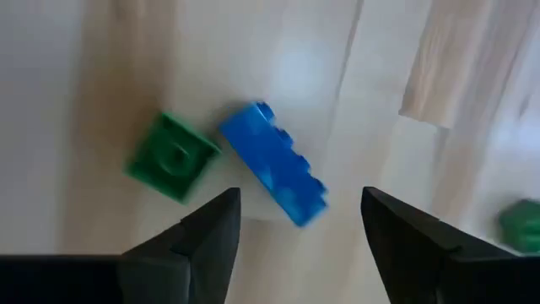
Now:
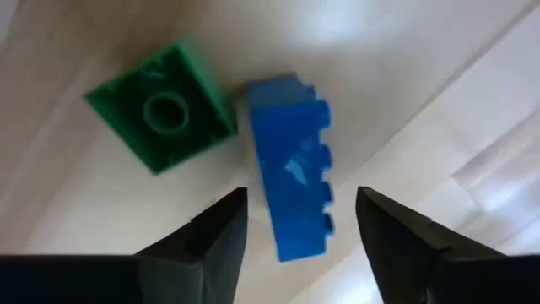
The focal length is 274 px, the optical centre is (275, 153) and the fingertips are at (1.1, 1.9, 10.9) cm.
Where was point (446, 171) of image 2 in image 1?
[393, 111]
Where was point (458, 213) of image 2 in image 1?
[427, 139]
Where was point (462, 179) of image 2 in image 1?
[410, 112]
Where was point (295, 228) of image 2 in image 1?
[296, 198]
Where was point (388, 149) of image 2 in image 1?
[338, 118]
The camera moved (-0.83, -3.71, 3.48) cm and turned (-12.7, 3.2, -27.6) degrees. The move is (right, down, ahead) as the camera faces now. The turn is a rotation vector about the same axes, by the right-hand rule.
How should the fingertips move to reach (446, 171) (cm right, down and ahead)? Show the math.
In image 1: (393, 111)
Lens distortion: small
Without the rotation = (393, 111) rotated by (12.7, -3.2, 27.6) degrees = (400, 108)
Disparity in y = 108 - 171 = -63 px
Pixels from centre = 108 - 153 = -45 px
Depth = (focal length * move down - pixels from centre * move ahead) / disparity = (274 * (-3.71) - (-45) * 3.48) / (-63) = (-1016.54 - (-156.6)) / (-63) = -859.94 / (-63) = 13.6 cm
Right of the camera = (x - centre x) * depth / focal length = (446 - 275) * 13.6 / 274 = 8.5 cm
Down from the camera = (y - centre y) * depth / focal length = (171 - 153) * 13.6 / 274 = 0.9 cm
From the fingertips = (right, down, depth) - fingertips = (8.5, 0.9, 13.6) - (1.1, 1.9, 10.9) = (7.4, -1.0, 2.7) cm
Is that point where the fingertips would close? no
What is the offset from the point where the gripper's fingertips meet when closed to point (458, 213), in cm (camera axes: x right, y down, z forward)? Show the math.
In image 1: (427, 139)
Lens distortion: small
Without the rotation = (427, 139) rotated by (12.7, -3.2, 27.6) degrees = (413, 148)
Disparity in y = 148 - 213 = -65 px
Pixels from centre = 148 - 153 = -5 px
Depth = (focal length * move down - pixels from centre * move ahead) / disparity = (274 * (-3.71) - (-5) * 3.48) / (-65) = (-1016.54 - (-17.4)) / (-65) = -999.14 / (-65) = 15.4 cm
Right of the camera = (x - centre x) * depth / focal length = (458 - 275) * 15.4 / 274 = 10.3 cm
Down from the camera = (y - centre y) * depth / focal length = (213 - 153) * 15.4 / 274 = 3.4 cm
From the fingertips = (right, down, depth) - fingertips = (10.3, 3.4, 15.4) - (1.1, 1.9, 10.9) = (9.2, 1.5, 4.5) cm
Is that point where the fingertips would close? no
